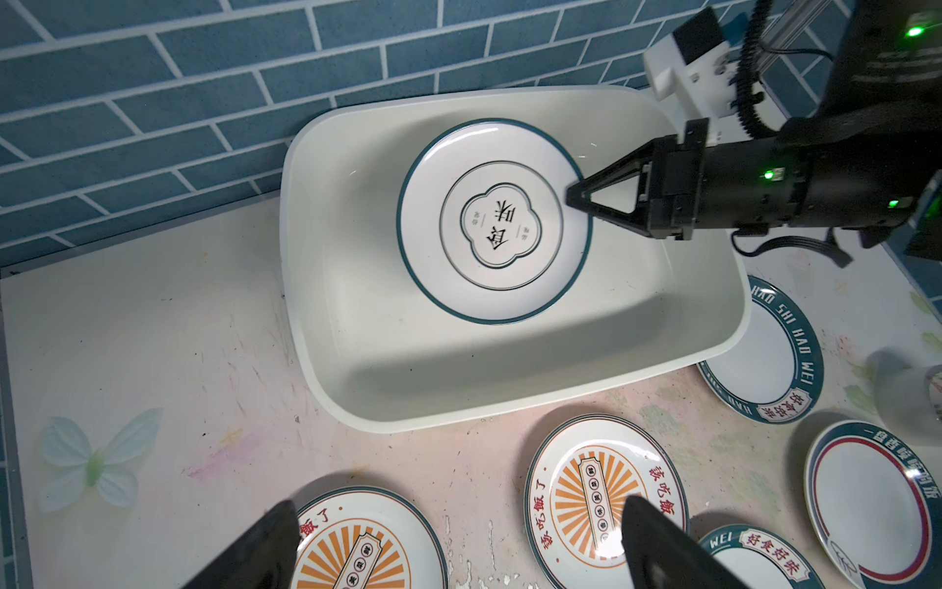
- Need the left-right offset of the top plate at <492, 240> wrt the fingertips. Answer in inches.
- 1.4 in to the right
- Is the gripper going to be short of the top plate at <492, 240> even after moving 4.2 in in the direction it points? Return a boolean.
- true
